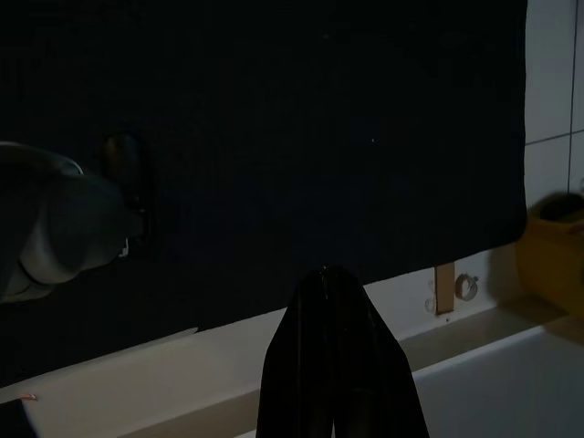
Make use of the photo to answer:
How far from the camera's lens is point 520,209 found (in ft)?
2.352

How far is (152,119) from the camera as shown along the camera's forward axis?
0.537 meters

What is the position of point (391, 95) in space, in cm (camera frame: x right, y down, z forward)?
(16.3, -19.5, 60.4)

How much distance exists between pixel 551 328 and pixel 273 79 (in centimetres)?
66.1

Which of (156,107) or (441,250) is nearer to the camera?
(156,107)

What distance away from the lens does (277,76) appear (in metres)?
0.561

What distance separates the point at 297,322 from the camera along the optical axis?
7.7cm

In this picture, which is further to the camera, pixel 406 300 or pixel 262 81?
pixel 406 300

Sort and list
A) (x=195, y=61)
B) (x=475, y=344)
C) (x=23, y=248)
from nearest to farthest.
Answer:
(x=23, y=248) → (x=195, y=61) → (x=475, y=344)

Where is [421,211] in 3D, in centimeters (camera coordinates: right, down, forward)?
(23.2, -0.6, 66.5)

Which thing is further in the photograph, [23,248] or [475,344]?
[475,344]

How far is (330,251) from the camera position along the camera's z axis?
638mm

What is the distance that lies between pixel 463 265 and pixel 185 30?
628 mm

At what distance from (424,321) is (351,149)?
14.31 inches

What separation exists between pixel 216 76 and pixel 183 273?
12.17 inches

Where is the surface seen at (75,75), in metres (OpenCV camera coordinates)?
(-0.296, -0.190, 0.502)

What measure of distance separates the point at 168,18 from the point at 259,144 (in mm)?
214

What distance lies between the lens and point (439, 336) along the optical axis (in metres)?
0.695

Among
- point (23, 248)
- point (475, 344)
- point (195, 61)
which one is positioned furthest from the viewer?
point (475, 344)

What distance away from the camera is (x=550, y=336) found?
2.170 feet

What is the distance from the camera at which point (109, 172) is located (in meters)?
0.523

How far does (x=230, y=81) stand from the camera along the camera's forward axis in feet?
1.801

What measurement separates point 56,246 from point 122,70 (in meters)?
0.375
